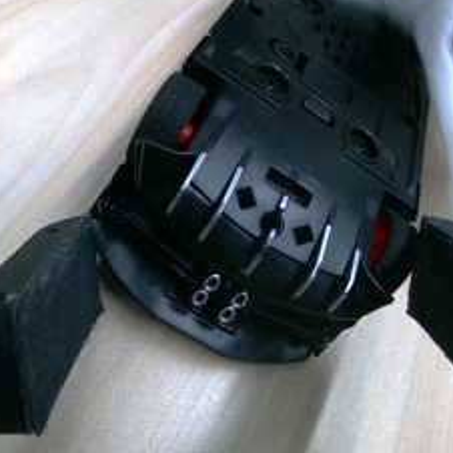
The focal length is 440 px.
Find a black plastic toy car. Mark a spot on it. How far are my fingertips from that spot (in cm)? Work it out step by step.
Where the fingertips would meet: pixel (253, 241), depth ≈ 11.4 cm
Black plastic toy car: pixel (255, 207), depth ≈ 8.2 cm
Forward = object depth − fingertip depth = 8.2 − 11.4 = -3.2 cm
Right of the fingertips ≈ -0.2 cm
Down from the fingertips ≈ -0.8 cm
Total distance = √(forward² + right² + down²) = √((-3.2)² + (-0.2)² + (-0.8)²) = 3.3 cm
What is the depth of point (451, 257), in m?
0.077
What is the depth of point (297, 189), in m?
0.087
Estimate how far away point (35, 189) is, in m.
0.113
